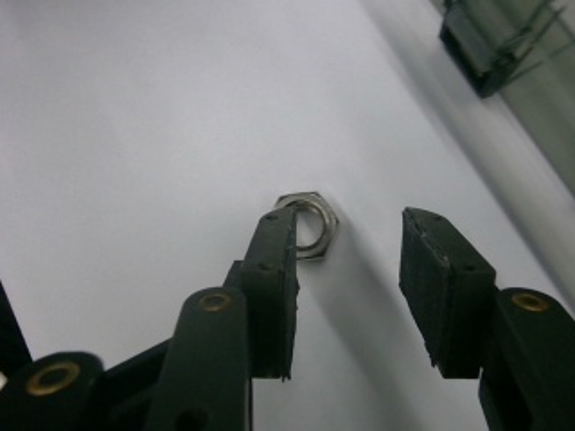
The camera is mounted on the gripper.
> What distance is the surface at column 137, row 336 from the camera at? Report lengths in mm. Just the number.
136
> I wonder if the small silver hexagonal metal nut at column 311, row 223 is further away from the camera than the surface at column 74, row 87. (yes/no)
No.
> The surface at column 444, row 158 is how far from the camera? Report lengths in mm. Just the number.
128
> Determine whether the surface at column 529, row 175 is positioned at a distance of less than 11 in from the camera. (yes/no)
Yes.
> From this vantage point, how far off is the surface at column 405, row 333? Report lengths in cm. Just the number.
12.1
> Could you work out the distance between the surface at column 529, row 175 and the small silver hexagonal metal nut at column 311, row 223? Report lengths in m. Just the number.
0.074
